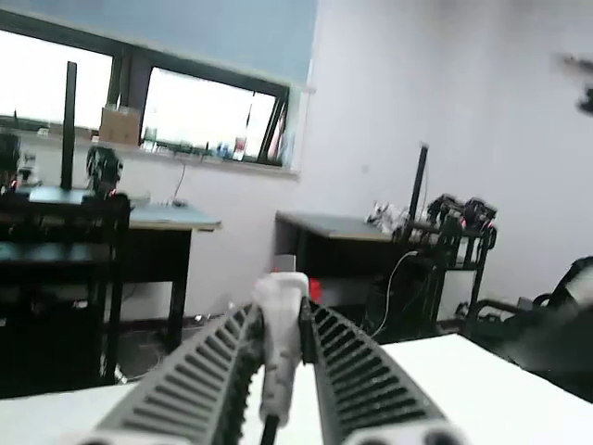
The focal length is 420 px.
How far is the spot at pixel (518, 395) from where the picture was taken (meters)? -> I'd say 0.50 m.
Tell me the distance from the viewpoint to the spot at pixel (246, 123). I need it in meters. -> It's 1.69 m away.
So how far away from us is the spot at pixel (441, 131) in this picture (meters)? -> Roughly 2.16 m from the viewpoint.
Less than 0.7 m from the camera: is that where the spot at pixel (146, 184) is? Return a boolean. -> False
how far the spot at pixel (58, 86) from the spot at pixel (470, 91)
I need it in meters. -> 1.76 m
